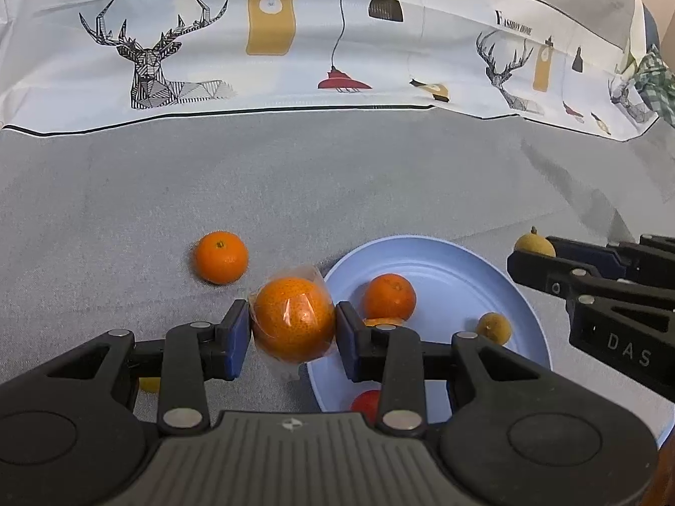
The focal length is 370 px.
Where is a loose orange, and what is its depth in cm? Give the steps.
Location: (221, 257)
Opposite edges: (192, 258), (248, 258)
Apparent size = 248 - 192 = 56 px
Real size: about 4.1 cm
Depth = focal length * real size / apparent size = 370 * 4.1 / 56 = 27.1 cm
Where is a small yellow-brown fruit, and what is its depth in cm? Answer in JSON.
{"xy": [494, 327], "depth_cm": 24.9}
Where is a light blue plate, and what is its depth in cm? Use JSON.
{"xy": [450, 269], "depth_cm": 29.8}
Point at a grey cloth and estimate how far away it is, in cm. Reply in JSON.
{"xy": [104, 195], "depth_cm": 29.2}
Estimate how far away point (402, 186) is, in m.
0.373
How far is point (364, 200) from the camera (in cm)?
35.0
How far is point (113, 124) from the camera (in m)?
0.354
